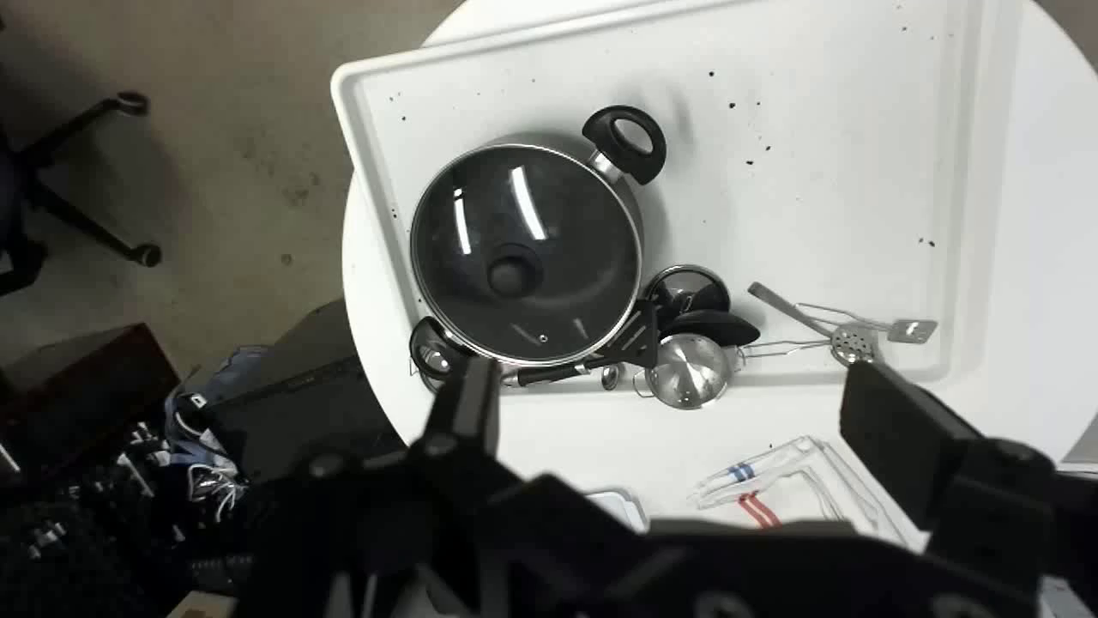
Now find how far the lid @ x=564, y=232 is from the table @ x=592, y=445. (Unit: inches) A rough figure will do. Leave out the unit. 14
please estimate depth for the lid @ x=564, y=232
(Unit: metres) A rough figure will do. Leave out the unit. 0.65
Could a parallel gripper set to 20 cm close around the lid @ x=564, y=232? No.
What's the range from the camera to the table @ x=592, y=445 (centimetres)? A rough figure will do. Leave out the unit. 89
